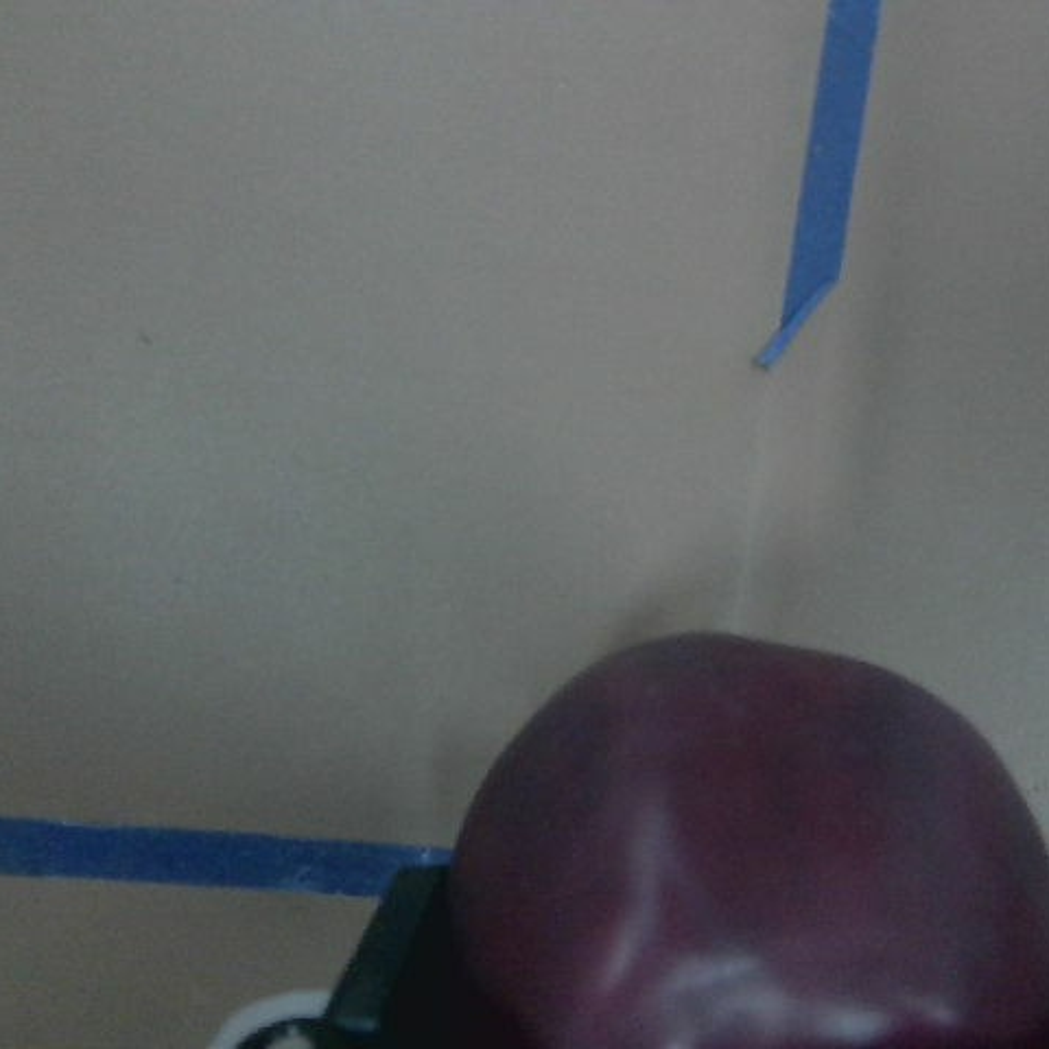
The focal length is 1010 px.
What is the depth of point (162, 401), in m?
0.168
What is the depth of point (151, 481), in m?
0.169
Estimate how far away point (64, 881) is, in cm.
17.0
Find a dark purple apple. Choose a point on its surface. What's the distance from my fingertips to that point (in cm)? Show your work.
Where the fingertips would meet: at (726, 892), depth ≈ 16.0 cm
Dark purple apple: at (741, 842), depth ≈ 13.7 cm
Ahead = object depth − fingertip depth = 13.7 − 16.0 = -2.3 cm
Right of the fingertips ≈ 0.0 cm
Down from the fingertips ≈ -1.5 cm
Straight-line distance = √(ahead² + right² + down²) = √((-2.3)² + 0.0² + (-1.5)²) = 2.7 cm
